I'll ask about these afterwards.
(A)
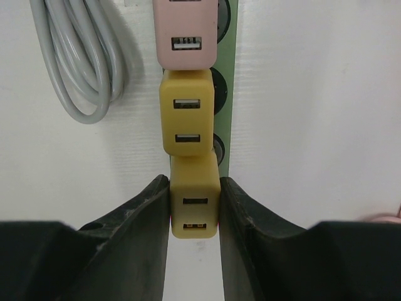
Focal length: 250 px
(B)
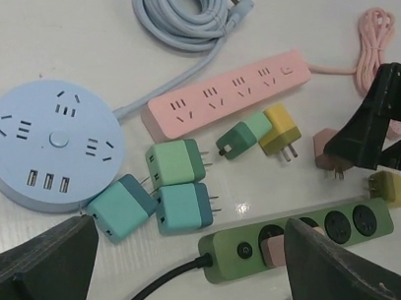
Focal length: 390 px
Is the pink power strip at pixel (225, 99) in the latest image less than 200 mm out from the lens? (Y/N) N
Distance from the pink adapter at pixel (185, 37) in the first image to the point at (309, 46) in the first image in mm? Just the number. 118
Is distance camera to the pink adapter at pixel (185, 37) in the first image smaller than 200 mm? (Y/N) Y
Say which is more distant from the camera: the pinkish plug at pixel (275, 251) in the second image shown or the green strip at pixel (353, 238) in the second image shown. green strip
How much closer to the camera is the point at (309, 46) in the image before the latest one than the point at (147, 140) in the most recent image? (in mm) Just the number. 203
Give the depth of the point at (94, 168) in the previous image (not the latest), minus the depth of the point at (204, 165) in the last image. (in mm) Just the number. -176
